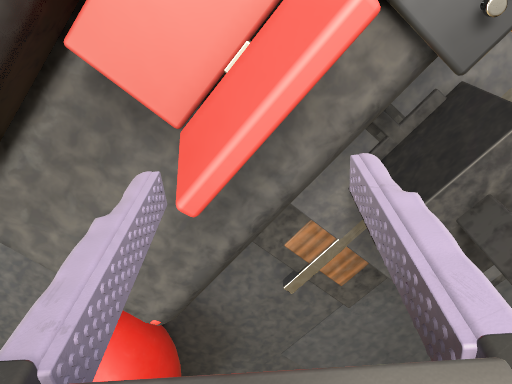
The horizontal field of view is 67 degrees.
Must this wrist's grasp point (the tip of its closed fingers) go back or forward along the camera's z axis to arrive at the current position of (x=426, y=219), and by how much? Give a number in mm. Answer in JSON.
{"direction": "back", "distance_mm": 56}

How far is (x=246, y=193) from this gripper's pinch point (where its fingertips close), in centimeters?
52.4

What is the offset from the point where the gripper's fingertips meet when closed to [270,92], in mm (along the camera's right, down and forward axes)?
(13, -82, 167)

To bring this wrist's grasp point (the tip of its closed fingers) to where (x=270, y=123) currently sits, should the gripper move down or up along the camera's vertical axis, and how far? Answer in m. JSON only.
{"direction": "up", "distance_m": 0.056}

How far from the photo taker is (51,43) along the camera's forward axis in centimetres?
56.2

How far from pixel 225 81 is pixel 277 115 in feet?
0.512

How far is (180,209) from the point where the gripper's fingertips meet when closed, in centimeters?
23.2

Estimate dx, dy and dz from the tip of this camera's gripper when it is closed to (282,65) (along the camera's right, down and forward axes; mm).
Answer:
(24, -108, 176)

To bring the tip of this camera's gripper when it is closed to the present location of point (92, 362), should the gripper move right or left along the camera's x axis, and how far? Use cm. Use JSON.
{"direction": "left", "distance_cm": 4.0}

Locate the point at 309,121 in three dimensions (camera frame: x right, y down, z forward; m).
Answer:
(0.088, -0.115, 0.630)

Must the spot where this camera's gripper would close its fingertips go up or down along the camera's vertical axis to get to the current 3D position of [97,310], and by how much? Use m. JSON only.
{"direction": "down", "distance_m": 0.036}

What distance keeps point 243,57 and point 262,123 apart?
0.508 ft

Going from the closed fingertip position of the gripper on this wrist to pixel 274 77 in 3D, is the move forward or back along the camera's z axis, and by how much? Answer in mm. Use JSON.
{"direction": "forward", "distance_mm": 176}

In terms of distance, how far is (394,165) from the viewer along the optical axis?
1.358 m

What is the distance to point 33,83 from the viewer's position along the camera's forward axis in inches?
23.68

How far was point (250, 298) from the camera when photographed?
1.871 meters

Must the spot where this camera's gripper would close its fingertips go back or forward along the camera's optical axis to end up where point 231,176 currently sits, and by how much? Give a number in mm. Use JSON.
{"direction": "forward", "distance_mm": 204}

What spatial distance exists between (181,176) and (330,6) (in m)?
0.221

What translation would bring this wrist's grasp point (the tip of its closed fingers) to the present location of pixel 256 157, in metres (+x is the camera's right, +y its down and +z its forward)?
(0.001, -0.054, 0.491)

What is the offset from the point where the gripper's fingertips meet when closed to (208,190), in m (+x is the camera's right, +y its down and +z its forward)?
(-0.046, 0.004, 0.208)
